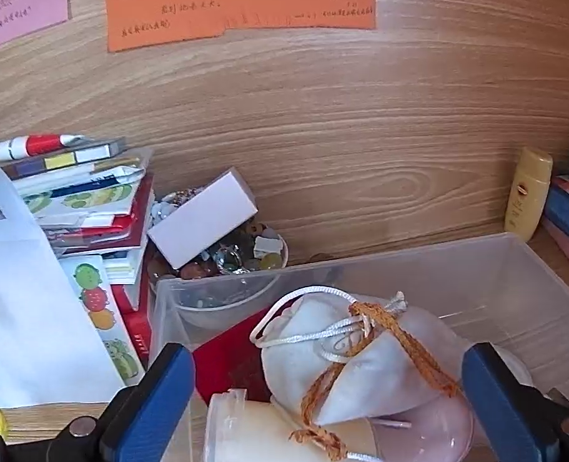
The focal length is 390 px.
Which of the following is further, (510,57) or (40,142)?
(510,57)

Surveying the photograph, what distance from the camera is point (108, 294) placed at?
22.1 cm

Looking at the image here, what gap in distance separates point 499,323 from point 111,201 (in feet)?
0.96

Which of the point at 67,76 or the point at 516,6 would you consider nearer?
the point at 67,76

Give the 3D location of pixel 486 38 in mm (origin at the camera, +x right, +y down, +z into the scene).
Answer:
(181, -183, 288)

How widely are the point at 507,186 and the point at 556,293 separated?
211mm

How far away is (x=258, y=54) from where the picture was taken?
271 millimetres

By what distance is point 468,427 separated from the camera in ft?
0.51

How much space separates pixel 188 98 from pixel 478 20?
0.861ft

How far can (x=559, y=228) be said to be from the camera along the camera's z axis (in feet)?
1.07

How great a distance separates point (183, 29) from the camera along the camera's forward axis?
250 mm

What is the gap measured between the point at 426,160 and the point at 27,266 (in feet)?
1.10

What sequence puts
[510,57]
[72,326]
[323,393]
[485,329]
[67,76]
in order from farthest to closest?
[510,57], [485,329], [67,76], [72,326], [323,393]

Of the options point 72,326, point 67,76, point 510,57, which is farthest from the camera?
point 510,57

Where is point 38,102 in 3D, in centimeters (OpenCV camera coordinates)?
(-19.9, -10.3, 24.9)

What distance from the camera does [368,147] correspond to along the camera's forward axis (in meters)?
0.33

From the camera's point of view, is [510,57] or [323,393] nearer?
[323,393]

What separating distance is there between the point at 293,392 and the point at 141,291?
0.522 ft

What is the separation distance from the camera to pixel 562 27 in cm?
28.6

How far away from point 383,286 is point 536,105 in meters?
0.28

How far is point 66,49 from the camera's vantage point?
235 mm

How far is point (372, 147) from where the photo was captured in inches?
12.93

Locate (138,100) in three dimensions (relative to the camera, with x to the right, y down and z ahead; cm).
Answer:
(-11.5, -10.0, 27.0)
